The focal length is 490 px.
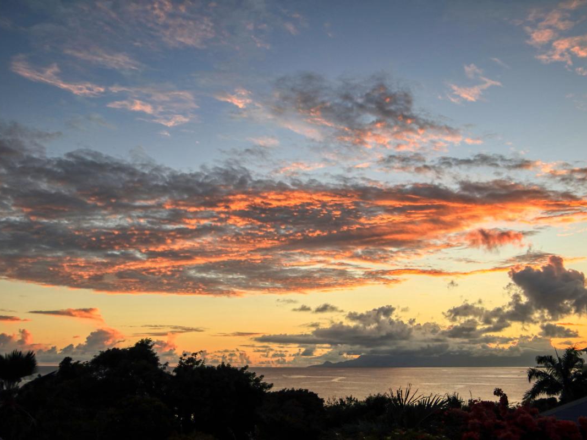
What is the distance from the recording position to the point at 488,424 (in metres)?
9.63

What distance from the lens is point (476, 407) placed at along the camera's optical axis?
1067 cm

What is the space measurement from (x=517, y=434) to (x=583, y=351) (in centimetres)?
1357

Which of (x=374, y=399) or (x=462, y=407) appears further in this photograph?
(x=374, y=399)

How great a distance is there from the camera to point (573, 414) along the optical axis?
19.6 meters

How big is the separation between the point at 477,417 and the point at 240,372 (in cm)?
1878

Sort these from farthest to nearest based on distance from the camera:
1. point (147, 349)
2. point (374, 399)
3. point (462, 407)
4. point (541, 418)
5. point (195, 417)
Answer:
point (147, 349) > point (195, 417) > point (374, 399) > point (462, 407) > point (541, 418)

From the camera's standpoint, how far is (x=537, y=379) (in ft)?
140

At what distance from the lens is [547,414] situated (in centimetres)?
1853

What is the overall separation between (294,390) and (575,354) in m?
29.5

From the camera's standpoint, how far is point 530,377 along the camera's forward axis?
140 ft

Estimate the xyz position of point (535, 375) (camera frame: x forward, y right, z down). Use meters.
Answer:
(42.30, 20.90, 13.51)

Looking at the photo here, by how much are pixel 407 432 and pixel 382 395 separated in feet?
30.3

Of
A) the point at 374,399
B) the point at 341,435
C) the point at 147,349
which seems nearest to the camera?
the point at 341,435

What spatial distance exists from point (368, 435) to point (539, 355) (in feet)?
128

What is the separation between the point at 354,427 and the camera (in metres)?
13.0

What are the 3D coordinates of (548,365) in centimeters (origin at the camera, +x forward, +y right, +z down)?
(4116, 2147, 1227)

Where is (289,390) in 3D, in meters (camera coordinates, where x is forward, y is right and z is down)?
(21.98, -0.19, 7.60)

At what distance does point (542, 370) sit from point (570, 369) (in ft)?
7.94

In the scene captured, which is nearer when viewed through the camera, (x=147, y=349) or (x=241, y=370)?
(x=241, y=370)

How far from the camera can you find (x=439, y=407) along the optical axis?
12967 mm

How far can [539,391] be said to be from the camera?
40807 mm
